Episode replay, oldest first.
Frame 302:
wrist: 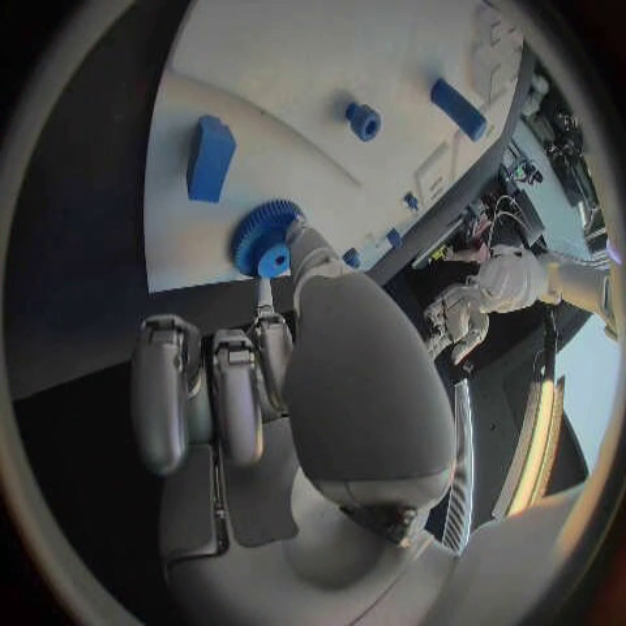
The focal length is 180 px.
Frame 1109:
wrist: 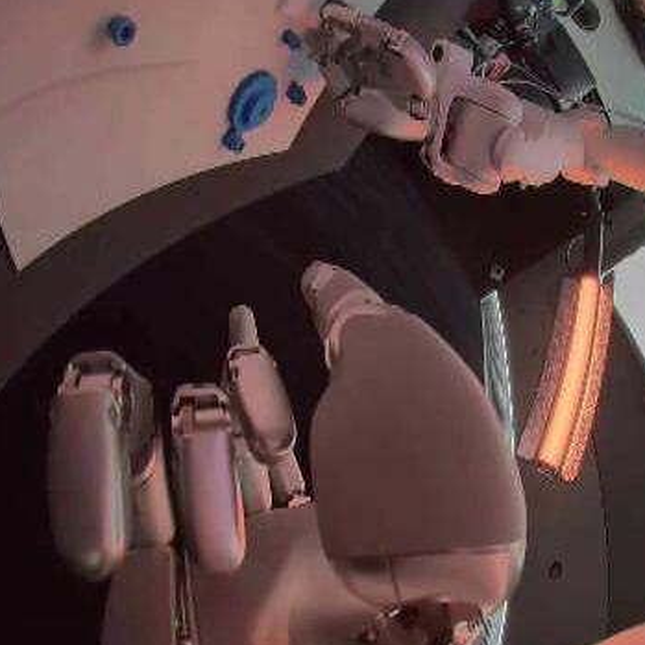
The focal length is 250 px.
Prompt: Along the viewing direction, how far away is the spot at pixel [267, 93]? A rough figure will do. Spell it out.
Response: twenty-two centimetres

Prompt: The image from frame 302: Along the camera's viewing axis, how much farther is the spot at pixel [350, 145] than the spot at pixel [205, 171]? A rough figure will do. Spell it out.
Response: four centimetres

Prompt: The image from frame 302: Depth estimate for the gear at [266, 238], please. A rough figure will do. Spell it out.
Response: eleven centimetres

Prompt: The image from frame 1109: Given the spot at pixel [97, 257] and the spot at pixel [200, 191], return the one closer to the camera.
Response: the spot at pixel [97, 257]

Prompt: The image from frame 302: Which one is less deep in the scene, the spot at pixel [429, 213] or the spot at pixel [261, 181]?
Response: the spot at pixel [261, 181]

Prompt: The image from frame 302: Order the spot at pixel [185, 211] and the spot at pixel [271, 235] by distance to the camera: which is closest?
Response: the spot at pixel [185, 211]

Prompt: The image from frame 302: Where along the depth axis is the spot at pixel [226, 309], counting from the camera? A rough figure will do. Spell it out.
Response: twenty centimetres

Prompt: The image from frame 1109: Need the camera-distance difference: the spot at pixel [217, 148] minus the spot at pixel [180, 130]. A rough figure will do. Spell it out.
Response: seven centimetres

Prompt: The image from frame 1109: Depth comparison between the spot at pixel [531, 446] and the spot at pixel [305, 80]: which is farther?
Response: the spot at pixel [531, 446]

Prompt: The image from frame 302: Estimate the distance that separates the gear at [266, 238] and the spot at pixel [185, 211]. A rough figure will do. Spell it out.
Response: five centimetres

